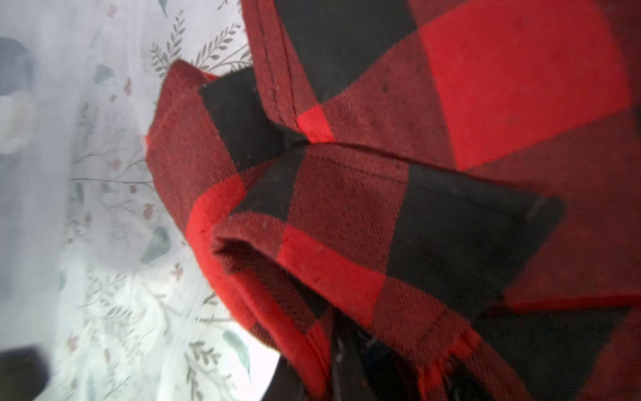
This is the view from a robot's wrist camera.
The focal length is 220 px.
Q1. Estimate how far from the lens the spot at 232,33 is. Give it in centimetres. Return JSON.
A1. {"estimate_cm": 15}

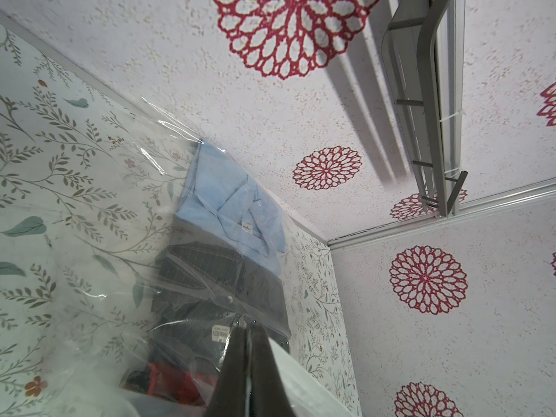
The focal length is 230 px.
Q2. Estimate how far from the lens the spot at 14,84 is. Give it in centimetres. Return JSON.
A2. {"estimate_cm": 22}

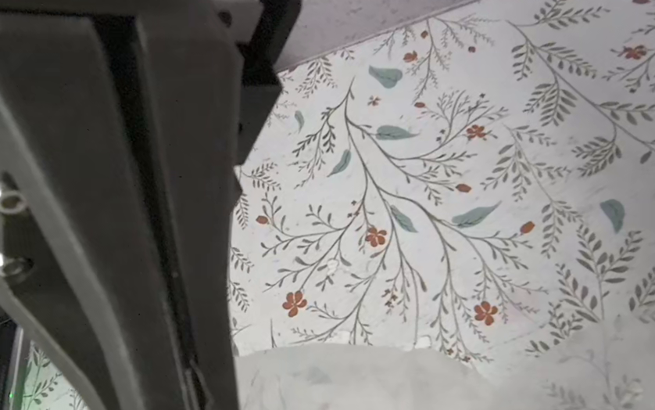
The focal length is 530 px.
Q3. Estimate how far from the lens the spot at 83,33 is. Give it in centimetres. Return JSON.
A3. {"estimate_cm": 7}

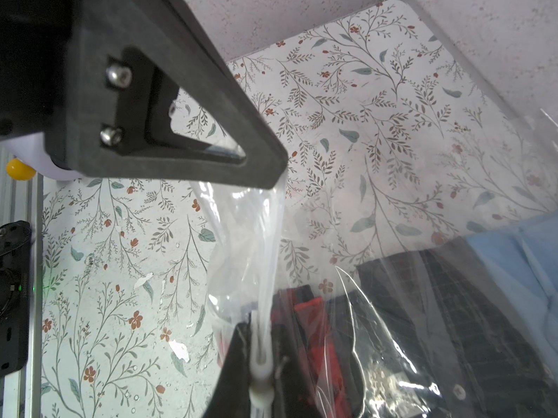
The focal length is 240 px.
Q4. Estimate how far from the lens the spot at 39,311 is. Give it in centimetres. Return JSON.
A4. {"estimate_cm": 31}

